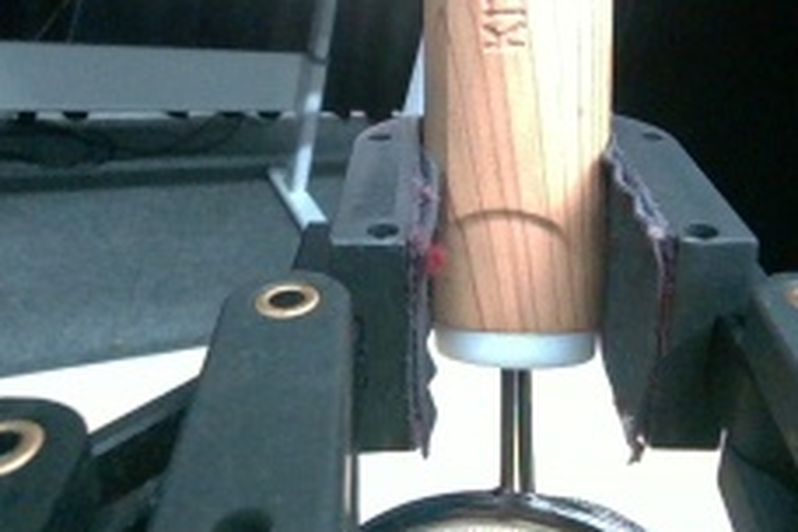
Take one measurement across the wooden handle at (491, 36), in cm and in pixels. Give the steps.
Real span ≈ 2.4 cm
Edge pixels: (425, 36), (610, 36)
Span in pixels = 610 - 425 = 185 px
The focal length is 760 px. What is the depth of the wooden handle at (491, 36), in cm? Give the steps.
Distance = focal length × real span / span in pixels = 760 × 2.4 / 185 = 9.9 cm
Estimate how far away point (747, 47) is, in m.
1.282
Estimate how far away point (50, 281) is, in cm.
140.3
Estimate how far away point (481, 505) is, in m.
0.092
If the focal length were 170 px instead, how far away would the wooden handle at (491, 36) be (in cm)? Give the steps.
Distance = focal length × real span / span in pixels = 170 × 2.4 / 185 = 2.2 cm
